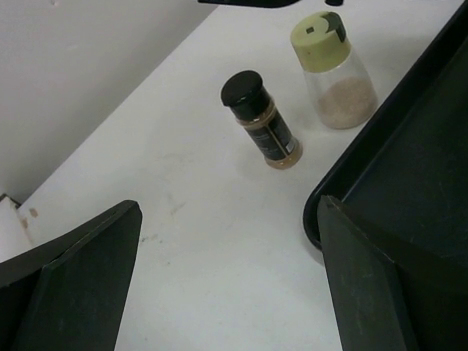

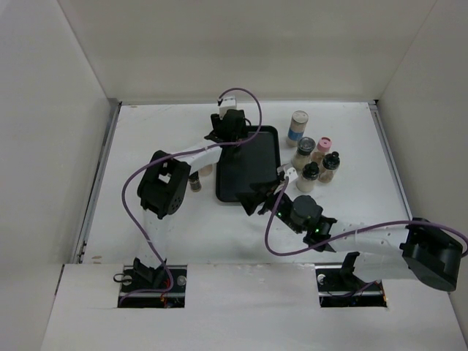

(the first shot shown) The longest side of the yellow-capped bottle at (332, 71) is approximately 0.116 m.
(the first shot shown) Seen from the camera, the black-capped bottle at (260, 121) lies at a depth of 0.360 m.
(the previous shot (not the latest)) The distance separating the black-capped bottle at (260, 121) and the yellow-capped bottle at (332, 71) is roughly 0.078 m.
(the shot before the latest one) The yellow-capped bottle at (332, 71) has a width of 0.053 m.
